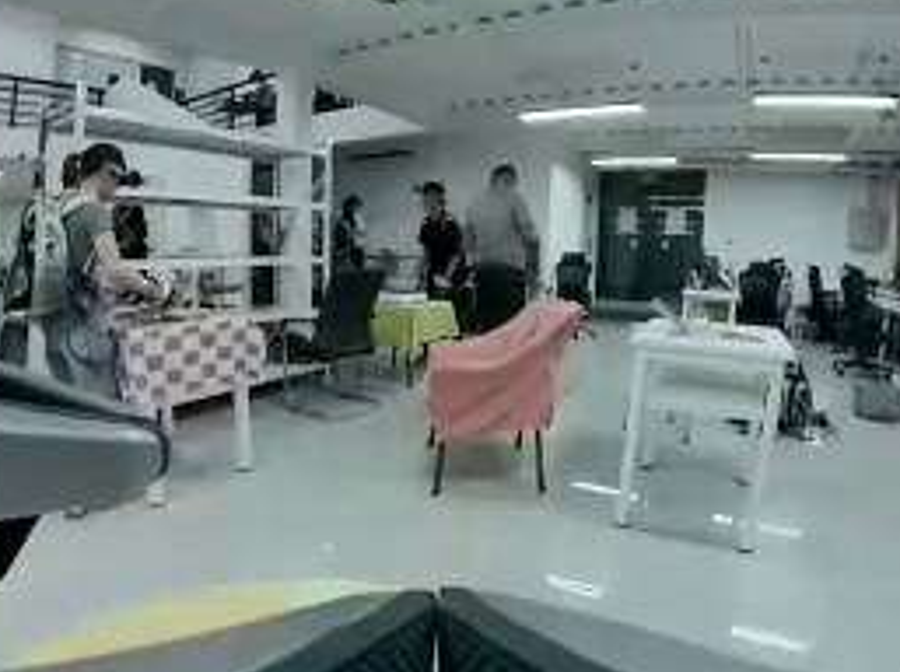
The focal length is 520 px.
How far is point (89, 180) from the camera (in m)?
2.001
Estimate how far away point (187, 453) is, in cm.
264.1
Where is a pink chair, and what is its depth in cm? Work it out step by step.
Position in the image: (502, 376)
Endpoints: (423, 378), (553, 406)
Size in the image = sqrt((553 - 423)^2 + (406 - 378)^2) = 133 px
True size ≈ 60.3 cm
Distance from the camera = focal length * true size / size in the image = 520 * 60.3 / 133 = 235.8 cm
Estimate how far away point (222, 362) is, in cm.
226.2
